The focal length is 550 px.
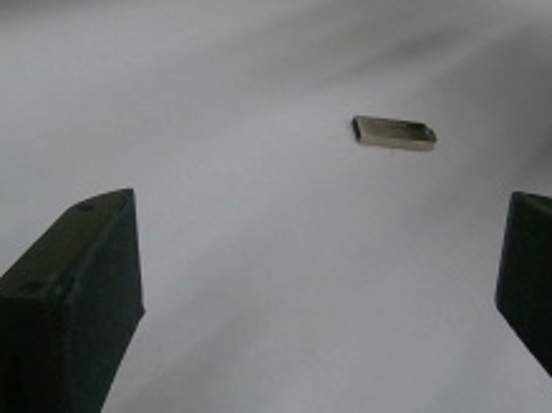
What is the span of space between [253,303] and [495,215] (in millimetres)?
121

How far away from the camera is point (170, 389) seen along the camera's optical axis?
5.75 inches

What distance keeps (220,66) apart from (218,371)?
0.132 m

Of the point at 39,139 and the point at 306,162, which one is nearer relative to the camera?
the point at 39,139

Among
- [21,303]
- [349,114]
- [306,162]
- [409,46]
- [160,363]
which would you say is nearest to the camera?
[21,303]

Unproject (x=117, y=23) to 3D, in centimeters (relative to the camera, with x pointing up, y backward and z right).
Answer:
(7.6, -22.7, -6.6)

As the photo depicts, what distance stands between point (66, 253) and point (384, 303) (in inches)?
5.11

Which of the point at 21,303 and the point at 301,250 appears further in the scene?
the point at 301,250

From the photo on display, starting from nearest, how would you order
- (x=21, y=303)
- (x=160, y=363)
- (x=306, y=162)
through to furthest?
(x=21, y=303) → (x=160, y=363) → (x=306, y=162)

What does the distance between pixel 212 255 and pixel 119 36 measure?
0.350 feet

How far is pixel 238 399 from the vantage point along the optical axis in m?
0.150

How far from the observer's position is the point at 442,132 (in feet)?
0.837

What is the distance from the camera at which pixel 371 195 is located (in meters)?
0.215

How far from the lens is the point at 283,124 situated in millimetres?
223

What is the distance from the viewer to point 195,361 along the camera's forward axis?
6.02 inches

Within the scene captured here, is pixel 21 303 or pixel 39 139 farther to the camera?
pixel 39 139

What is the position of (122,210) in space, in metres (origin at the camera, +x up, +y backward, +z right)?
(-0.001, -0.093, -0.026)

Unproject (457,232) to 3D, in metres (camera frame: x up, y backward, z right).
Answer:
(-0.011, -0.219, 0.072)

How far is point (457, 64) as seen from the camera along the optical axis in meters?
0.295

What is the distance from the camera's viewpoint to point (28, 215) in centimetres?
16.3

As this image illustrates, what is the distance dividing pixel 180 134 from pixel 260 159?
0.103ft

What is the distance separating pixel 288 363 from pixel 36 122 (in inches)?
4.57

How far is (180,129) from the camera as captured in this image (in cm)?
20.3
